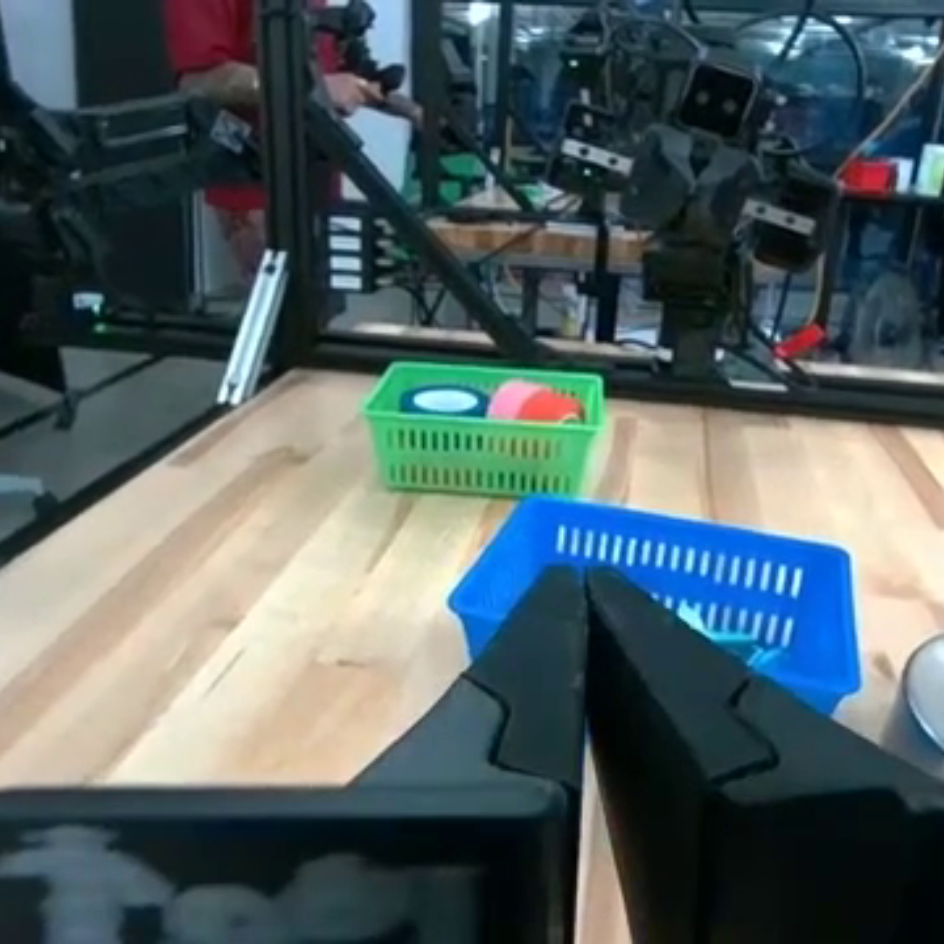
Set the gripper width for the green bin: how wide is it, in metres?
Answer: Roughly 0.148 metres.
Tell me how far into the scene the green bin sits, measured from the camera. In metres, please.
Answer: Roughly 0.544 metres.
